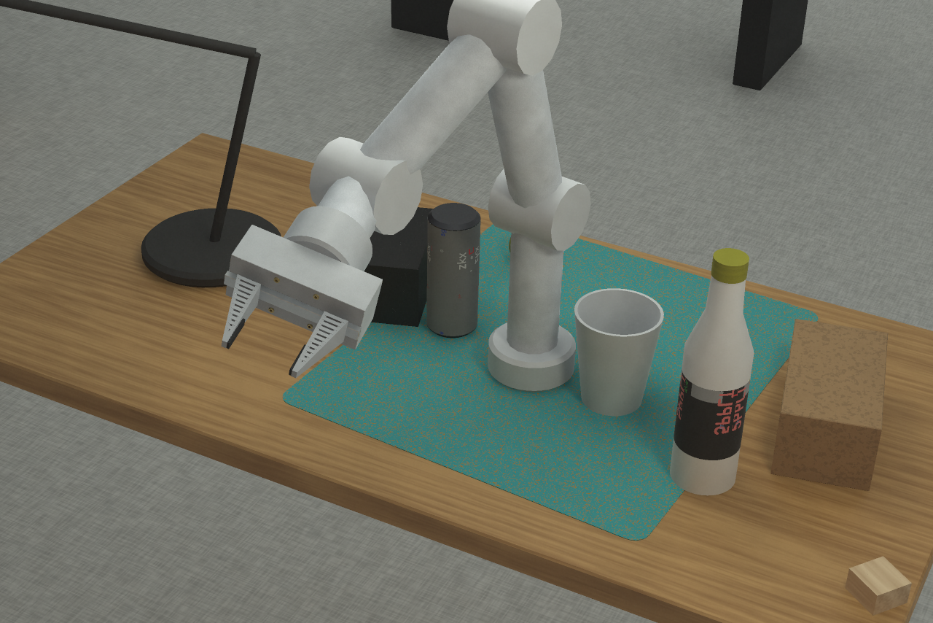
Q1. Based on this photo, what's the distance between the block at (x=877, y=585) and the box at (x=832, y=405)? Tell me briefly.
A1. Close to 19 cm.

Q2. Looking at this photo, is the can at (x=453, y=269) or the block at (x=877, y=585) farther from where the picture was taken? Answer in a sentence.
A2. The can is the more distant one.

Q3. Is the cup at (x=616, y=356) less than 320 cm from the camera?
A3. yes

